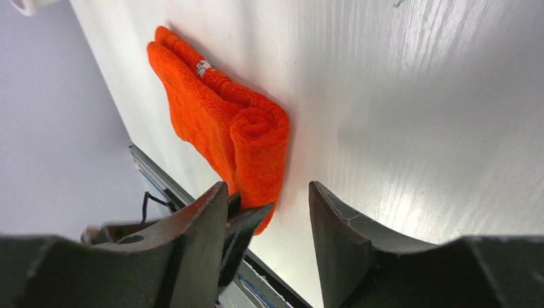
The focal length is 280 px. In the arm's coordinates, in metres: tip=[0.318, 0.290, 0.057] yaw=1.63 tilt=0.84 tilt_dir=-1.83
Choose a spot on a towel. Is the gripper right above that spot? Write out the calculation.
Towel: at (231, 122)
Going straight down, the gripper lands at: (325, 148)
Gap right in the image: about -0.064 m
Gap up in the image: about 0.003 m
Image right, in the arm's axes = (cos(yaw), sin(yaw)) = (cos(1.63), sin(1.63)) = (-0.059, 0.998)
Image up, in the arm's axes = (-sin(yaw), cos(yaw)) = (-0.998, -0.059)
Move = gap right * image right + gap up * image up = -0.064 * (-0.059, 0.998) + 0.003 * (-0.998, -0.059) = (0.001, -0.064) m
Target = tip + move = (0.318, 0.290) + (0.001, -0.064) = (0.319, 0.226) m
Length of the move = sqrt(0.001^2 + (-0.064)^2) = 0.064 m
Lined up (within 0.02 m)? 0.064 >= 0.02, so no
